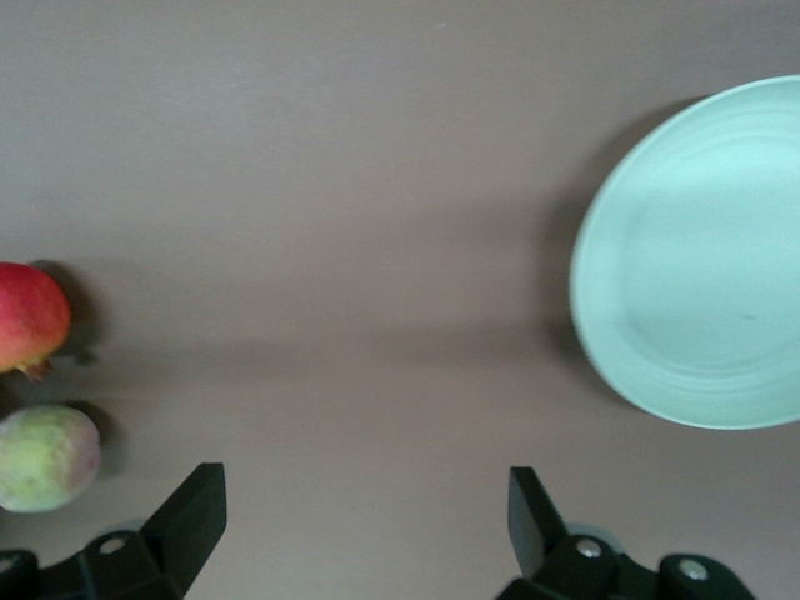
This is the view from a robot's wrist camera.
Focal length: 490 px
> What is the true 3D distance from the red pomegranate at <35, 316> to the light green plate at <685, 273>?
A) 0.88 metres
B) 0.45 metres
B
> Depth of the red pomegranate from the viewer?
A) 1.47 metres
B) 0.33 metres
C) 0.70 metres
B
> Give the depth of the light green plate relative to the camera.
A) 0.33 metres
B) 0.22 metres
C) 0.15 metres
A
